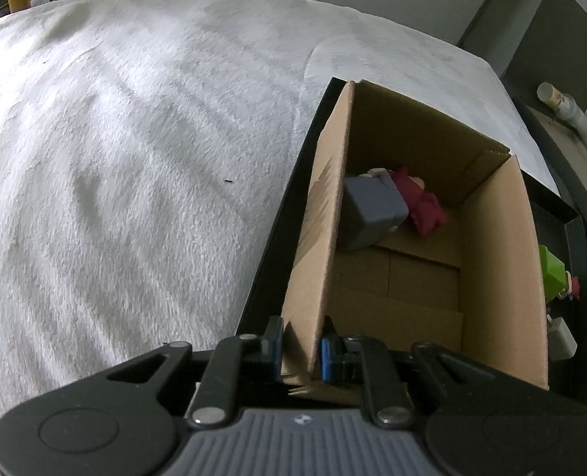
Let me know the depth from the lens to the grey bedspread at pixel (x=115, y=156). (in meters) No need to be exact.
approx. 0.23m
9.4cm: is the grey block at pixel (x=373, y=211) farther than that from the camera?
yes
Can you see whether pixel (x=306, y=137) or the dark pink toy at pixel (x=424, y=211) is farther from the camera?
pixel (x=306, y=137)
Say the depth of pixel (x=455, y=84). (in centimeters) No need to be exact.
approx. 40cm
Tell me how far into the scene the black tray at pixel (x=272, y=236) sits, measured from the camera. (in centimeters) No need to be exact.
approx. 21cm
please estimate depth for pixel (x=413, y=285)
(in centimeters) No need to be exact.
approx. 22cm
